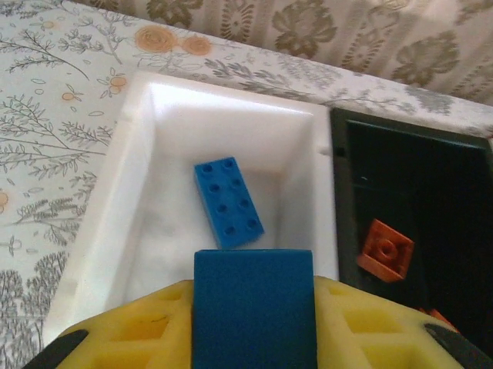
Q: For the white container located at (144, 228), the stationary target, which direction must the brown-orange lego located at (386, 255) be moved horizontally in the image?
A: Left.
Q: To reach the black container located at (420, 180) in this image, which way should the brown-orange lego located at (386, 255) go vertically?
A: Up.
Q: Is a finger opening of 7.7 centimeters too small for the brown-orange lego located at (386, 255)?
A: No.
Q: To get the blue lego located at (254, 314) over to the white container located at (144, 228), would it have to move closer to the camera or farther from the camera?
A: Farther.
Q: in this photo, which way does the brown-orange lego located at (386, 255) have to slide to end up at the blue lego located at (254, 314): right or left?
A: Left.
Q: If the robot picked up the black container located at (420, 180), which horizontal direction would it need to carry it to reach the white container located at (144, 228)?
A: Left.
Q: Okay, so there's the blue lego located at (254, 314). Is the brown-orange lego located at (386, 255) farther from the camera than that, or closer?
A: Farther.
